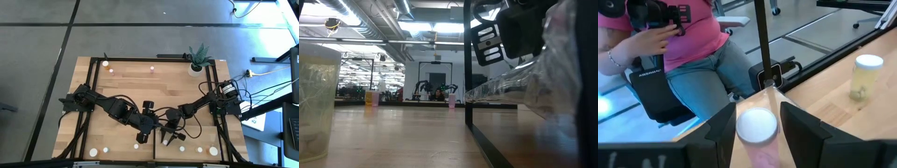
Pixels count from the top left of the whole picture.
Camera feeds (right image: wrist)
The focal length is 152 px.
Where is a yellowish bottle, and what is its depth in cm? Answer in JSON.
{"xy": [866, 76], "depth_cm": 18.9}
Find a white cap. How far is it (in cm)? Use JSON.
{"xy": [757, 125], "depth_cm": 9.8}
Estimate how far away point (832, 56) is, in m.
0.30
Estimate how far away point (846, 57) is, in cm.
29.9
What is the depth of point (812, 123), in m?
0.07
